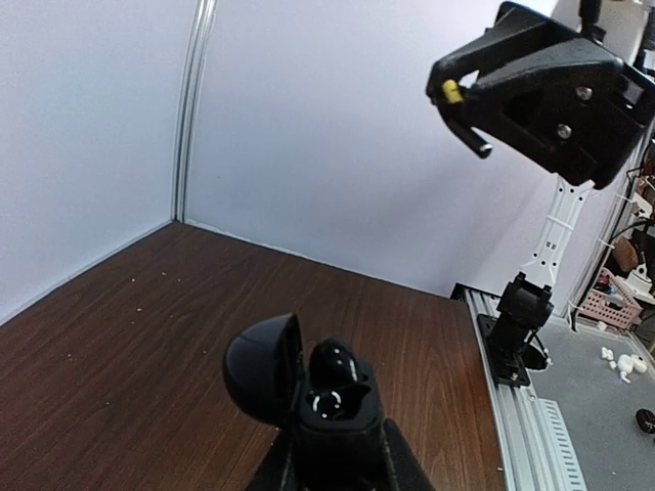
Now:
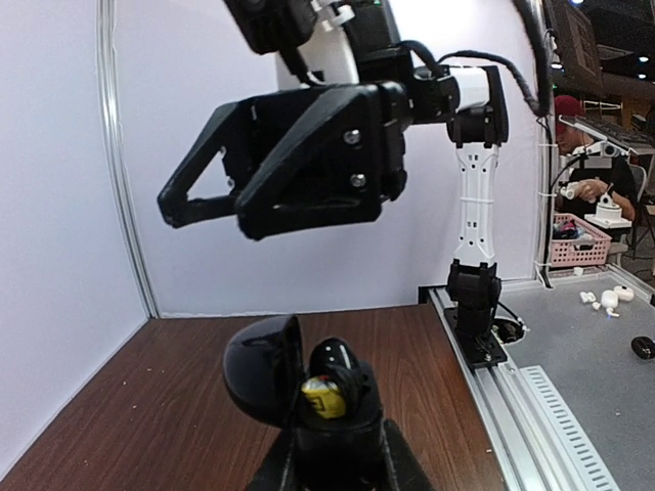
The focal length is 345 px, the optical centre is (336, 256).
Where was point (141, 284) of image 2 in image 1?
[177, 183]
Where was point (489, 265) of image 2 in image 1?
[551, 290]
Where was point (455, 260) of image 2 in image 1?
[521, 274]
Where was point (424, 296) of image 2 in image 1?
[457, 293]
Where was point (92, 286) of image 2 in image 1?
[129, 168]
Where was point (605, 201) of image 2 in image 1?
[640, 270]
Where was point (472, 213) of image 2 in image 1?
[554, 234]
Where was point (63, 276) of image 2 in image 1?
[104, 147]
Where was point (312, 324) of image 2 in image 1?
[347, 283]
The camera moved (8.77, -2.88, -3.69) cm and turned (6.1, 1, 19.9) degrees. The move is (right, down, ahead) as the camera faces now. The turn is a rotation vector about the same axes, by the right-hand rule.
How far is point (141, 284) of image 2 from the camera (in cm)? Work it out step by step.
Same point in image 1: (177, 183)
Lens distortion: too large to triangulate
Depth by eye ≈ 81.3 cm
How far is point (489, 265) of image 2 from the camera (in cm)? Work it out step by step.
Same point in image 1: (551, 290)
Lens distortion: too large to triangulate
Depth by eye ≈ 50.1 cm
